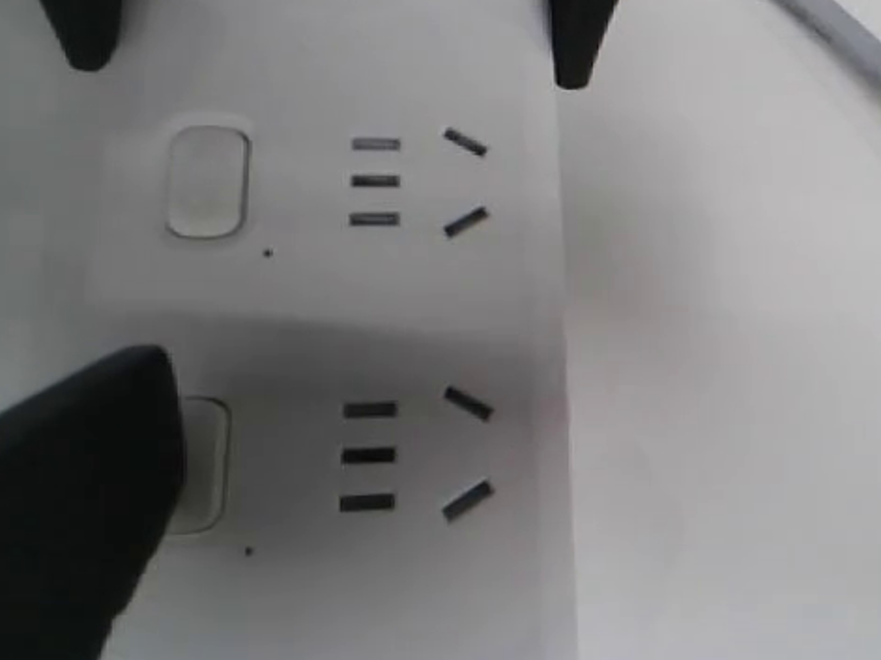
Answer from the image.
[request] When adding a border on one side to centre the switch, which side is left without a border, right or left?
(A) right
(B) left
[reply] (A) right
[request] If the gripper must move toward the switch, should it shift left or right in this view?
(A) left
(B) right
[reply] (A) left
